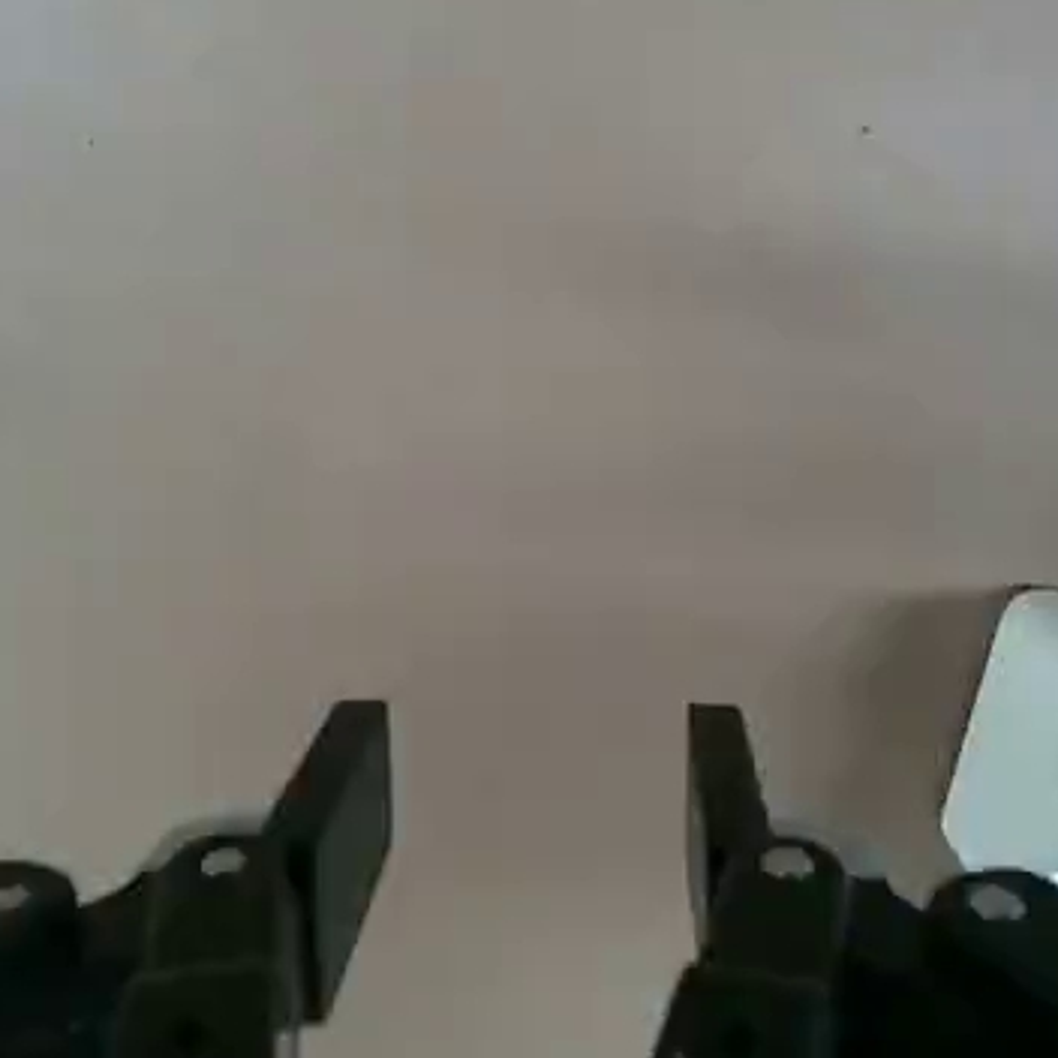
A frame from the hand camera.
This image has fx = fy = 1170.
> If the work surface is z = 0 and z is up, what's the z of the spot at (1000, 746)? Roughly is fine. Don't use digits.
Thirty-five millimetres
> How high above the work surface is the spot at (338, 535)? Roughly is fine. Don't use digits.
Zero millimetres
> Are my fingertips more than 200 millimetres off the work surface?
Yes
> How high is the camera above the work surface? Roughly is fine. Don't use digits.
Four hundred sixty-seven millimetres
